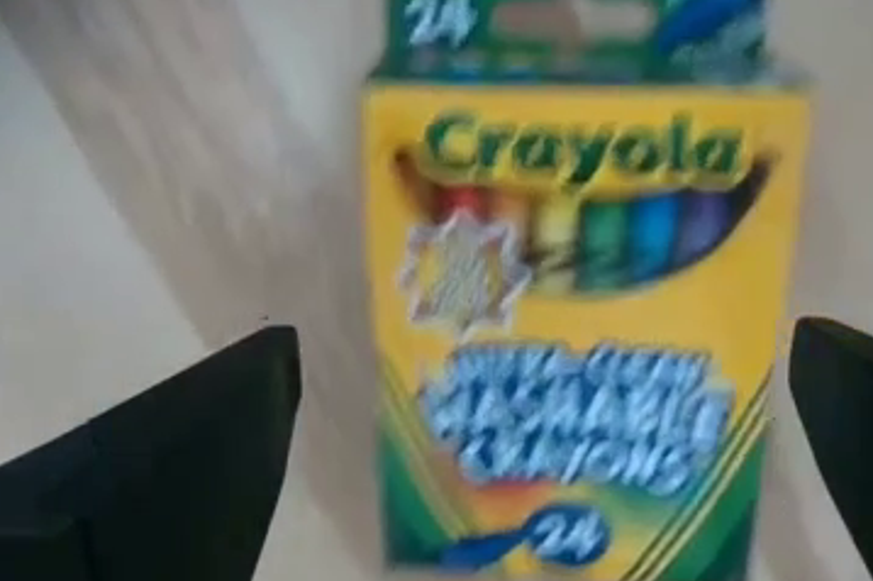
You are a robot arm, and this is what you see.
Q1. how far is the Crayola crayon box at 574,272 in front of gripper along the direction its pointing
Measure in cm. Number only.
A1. 1.7

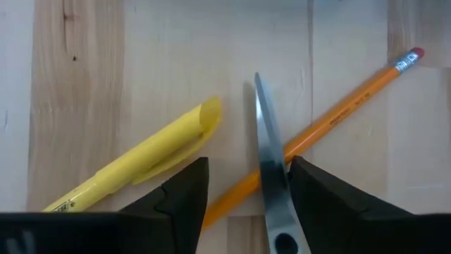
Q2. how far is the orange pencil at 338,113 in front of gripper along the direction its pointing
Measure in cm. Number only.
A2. 1.6

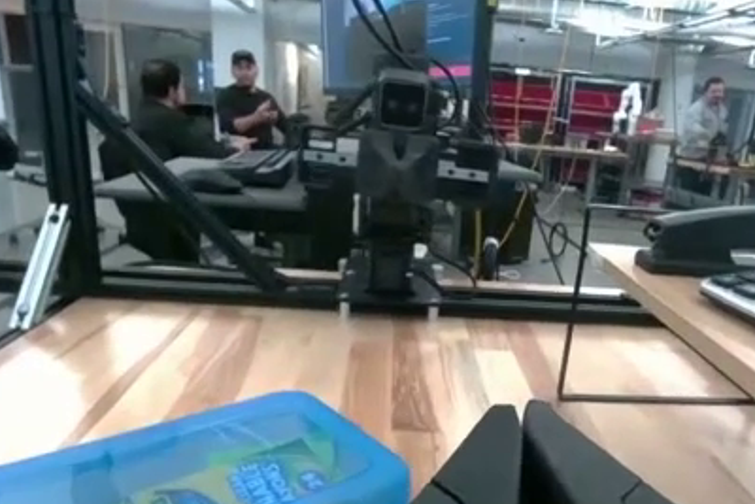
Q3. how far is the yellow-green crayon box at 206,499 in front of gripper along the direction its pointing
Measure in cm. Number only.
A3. 15.9

